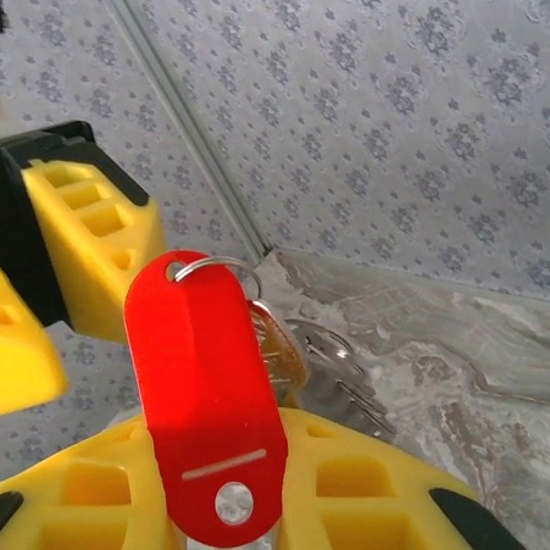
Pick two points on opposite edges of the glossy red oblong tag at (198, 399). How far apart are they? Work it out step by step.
Physical size ≈ 2.2 cm
Endpoints: (144, 413), (270, 383)
Size in pixels = √((270 − 144)² + (413 − 383)²) = 130 px
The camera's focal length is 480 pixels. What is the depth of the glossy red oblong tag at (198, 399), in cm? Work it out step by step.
Depth = focal length × physical size / size in pixels = 480 × 2.2 / 130 = 8.1 cm
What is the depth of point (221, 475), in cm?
7.5
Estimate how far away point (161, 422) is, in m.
0.078
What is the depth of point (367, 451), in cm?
7.3
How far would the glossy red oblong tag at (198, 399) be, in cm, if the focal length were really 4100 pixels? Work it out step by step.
Depth = focal length × physical size / size in pixels = 4100 × 2.2 / 130 = 69.4 cm
